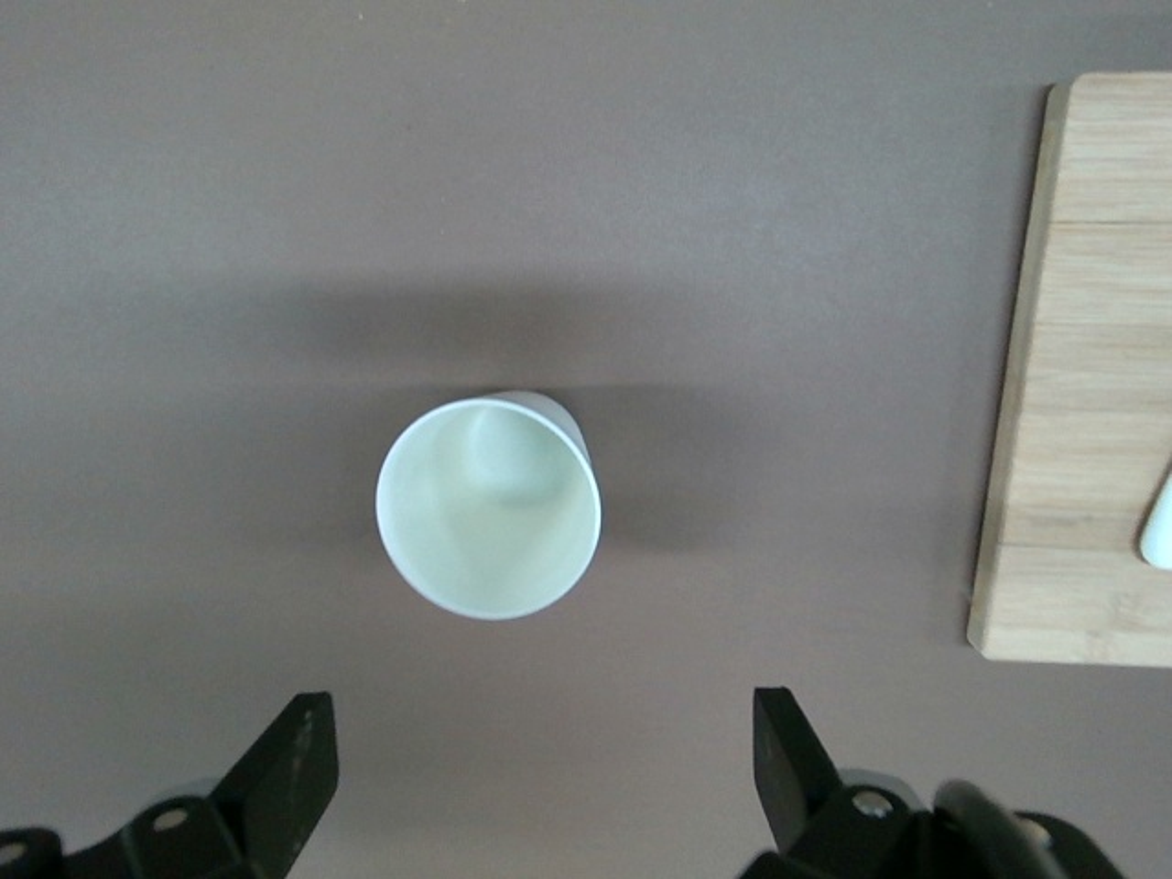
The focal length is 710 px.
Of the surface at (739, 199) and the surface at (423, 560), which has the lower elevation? the surface at (739, 199)
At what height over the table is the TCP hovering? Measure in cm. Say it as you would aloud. fifteen centimetres
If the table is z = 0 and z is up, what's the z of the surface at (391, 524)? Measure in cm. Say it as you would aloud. seven centimetres
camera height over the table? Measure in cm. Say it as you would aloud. thirty centimetres
